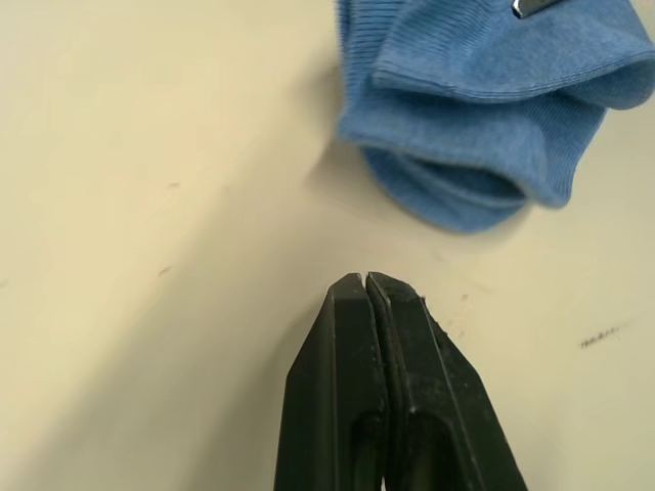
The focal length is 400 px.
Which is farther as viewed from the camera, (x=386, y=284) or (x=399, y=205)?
(x=399, y=205)

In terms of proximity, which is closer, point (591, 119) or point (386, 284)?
point (386, 284)

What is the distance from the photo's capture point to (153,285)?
3.87 inches

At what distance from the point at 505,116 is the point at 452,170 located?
21 mm

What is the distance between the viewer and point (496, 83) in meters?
0.100

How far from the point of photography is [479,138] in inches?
4.05

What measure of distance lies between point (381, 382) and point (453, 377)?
0.012 m

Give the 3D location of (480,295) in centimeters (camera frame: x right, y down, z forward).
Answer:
(4.4, 1.6, 12.1)

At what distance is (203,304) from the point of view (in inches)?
3.75

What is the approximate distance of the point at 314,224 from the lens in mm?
113

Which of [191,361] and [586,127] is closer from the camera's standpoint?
[191,361]

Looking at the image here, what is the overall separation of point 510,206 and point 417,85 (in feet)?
0.166

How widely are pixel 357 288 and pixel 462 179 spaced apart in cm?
5.2

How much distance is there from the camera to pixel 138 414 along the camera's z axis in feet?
0.273

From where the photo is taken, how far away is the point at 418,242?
0.120m

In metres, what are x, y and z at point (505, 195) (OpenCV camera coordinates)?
(0.049, -0.013, 0.114)

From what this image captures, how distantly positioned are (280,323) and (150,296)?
3.3 centimetres

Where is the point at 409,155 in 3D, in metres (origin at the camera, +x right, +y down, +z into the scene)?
(0.020, -0.023, 0.108)

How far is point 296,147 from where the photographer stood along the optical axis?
12.5 centimetres

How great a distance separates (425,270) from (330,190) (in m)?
0.037

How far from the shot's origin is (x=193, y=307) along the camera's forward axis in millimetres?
95
